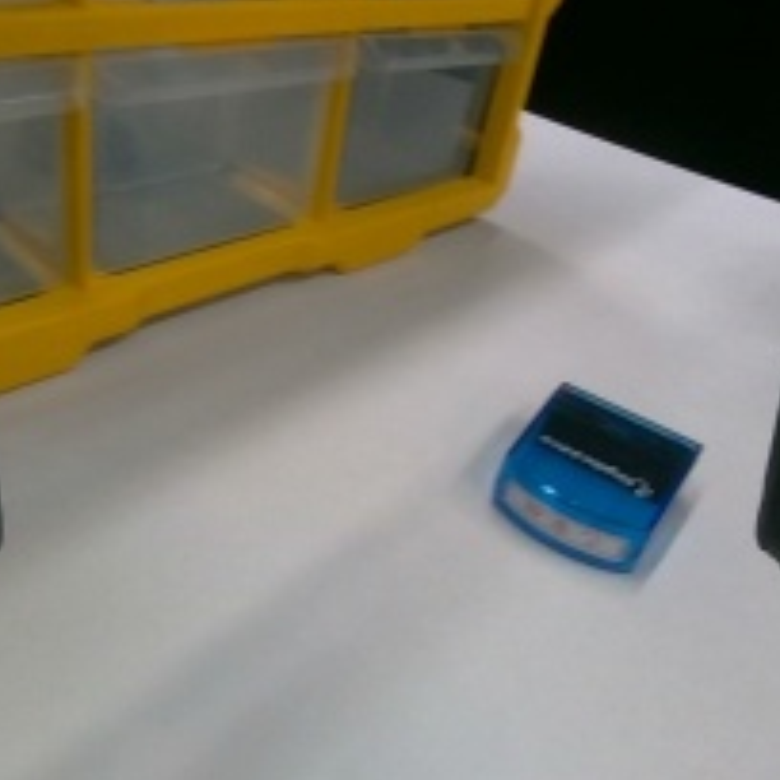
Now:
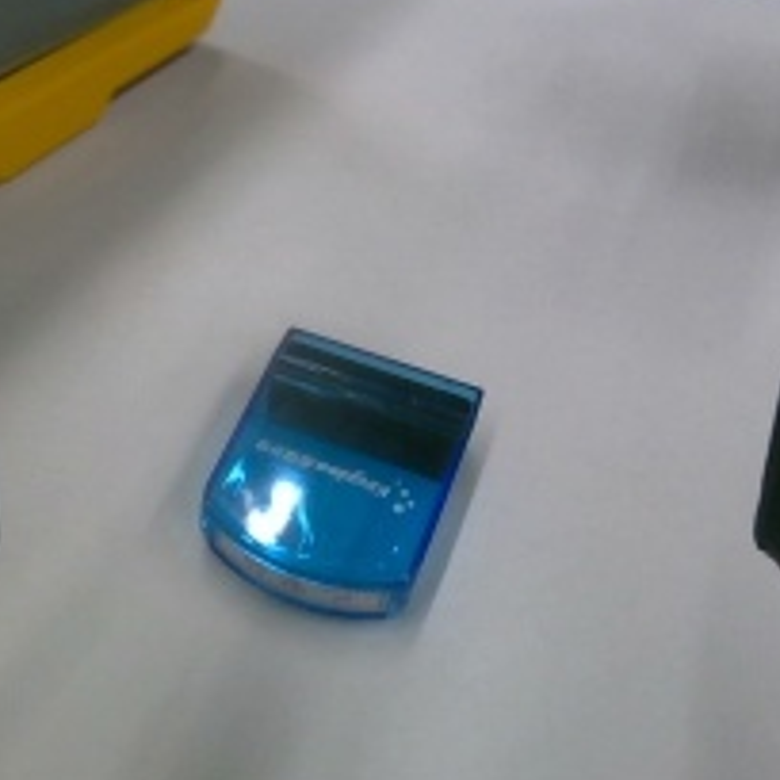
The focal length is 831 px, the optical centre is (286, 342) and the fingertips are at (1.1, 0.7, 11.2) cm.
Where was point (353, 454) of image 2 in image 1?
[606, 461]
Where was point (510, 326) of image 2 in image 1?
[720, 432]
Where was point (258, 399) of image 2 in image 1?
[538, 420]
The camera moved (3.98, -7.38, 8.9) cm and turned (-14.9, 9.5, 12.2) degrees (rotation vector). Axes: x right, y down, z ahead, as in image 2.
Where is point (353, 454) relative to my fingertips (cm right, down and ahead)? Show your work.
In image 1: (606, 461)
Lens distortion: small
With the camera's turn undone = (606, 461) rotated by (14.9, -9.5, -12.2) degrees = (452, 191)
Disparity in y = 191 - 454 = -263 px
Pixels from centre = 191 - 342 = -151 px
Depth = (focal length × move down - pixels from centre × move ahead) / disparity = (831 × (-7.38) - (-151) × 8.9) / (-263) = (-6132.78 - (-1343.9)) / (-263) = -4788.88 / (-263) = 18.2 cm
Right of the camera = (x - centre x) × depth / focal length = (353 - 286) × 18.2 / 831 = 1.5 cm
Down from the camera = (y - centre y) × depth / focal length = (454 - 342) × 18.2 / 831 = 2.5 cm
From the fingertips = (right, down, depth) - fingertips = (1.5, 2.5, 18.2) - (1.1, 0.7, 11.2) = (0.4, 1.8, 7.0) cm
Between the fingers? no
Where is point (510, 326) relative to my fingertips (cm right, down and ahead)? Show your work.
In image 1: (720, 432)
Lens distortion: small
With the camera's turn undone = (720, 432) rotated by (14.9, -9.5, -12.2) degrees = (550, 141)
Disparity in y = 141 - 326 = -185 px
Pixels from centre = 141 - 342 = -201 px
Depth = (focal length × move down - pixels from centre × move ahead) / disparity = (831 × (-7.38) - (-201) × 8.9) / (-185) = (-6132.78 - (-1788.9)) / (-185) = -4343.88 / (-185) = 23.5 cm
Right of the camera = (x - centre x) × depth / focal length = (510 - 286) × 23.5 / 831 = 6.3 cm
Down from the camera = (y - centre y) × depth / focal length = (326 - 342) × 23.5 / 831 = -0.5 cm
From the fingertips = (right, down, depth) - fingertips = (6.3, -0.5, 23.5) - (1.1, 0.7, 11.2) = (5.2, -1.2, 12.3) cm
Between the fingers? no
